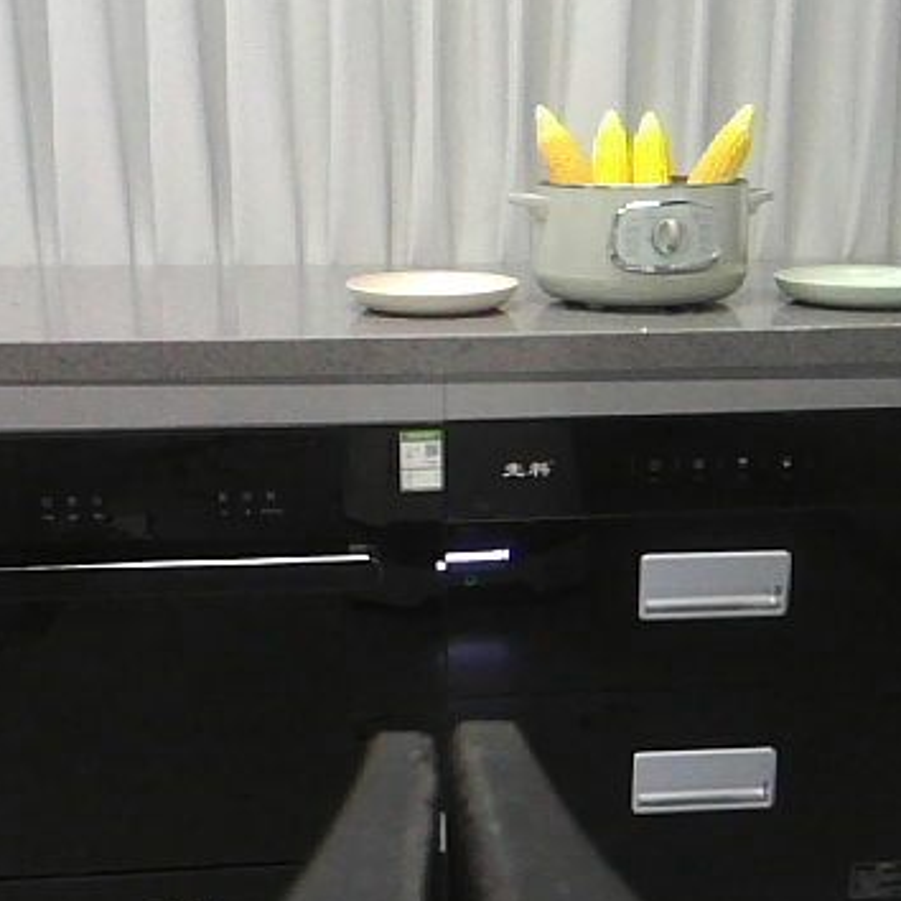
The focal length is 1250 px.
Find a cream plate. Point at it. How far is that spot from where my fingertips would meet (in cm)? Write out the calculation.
Where the fingertips would meet: pixel (442, 806), depth ≈ 12.0 cm
Cream plate: pixel (408, 293), depth ≈ 133.4 cm
Forward = object depth − fingertip depth = 133.4 − 12.0 = 121.4 cm
Right of the fingertips ≈ -3.3 cm
Down from the fingertips ≈ -24.2 cm
Total distance = √(forward² + right² + down²) = √(121.4² + (-3.3)² + (-24.2)²) = 123.8 cm
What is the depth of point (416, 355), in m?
1.251
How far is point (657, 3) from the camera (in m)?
1.782
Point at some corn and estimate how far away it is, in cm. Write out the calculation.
Position in the image: (566, 161)
Edge pixels: (548, 109), (574, 181)
Apparent size = √((574 − 548)² + (181 − 109)²) = 77 px
Real size ≈ 8.8 cm
Distance = focal length × real size ÷ apparent size = 1250 × 8.8 ÷ 77 = 142.9 cm
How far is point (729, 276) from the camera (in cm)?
137.1
